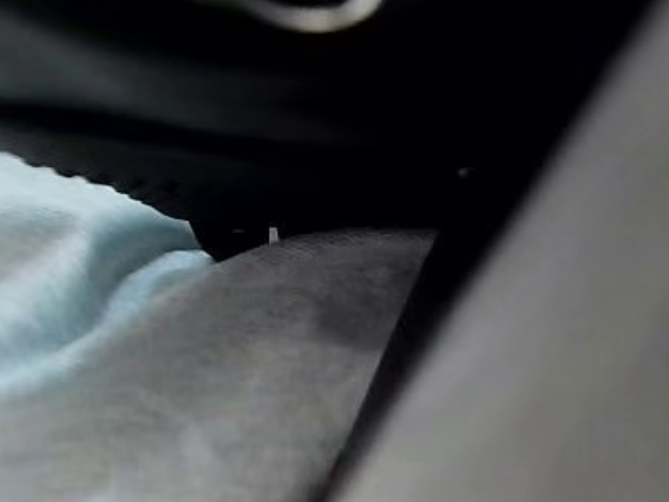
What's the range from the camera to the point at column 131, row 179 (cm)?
About 8.6 centimeters.

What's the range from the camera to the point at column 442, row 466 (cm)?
About 6.2 centimeters.

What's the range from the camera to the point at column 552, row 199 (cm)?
About 6.1 centimeters.

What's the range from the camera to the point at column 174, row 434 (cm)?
About 9.1 centimeters.

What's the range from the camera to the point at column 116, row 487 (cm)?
About 9.1 centimeters.

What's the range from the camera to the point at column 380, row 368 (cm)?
About 7.8 centimeters.

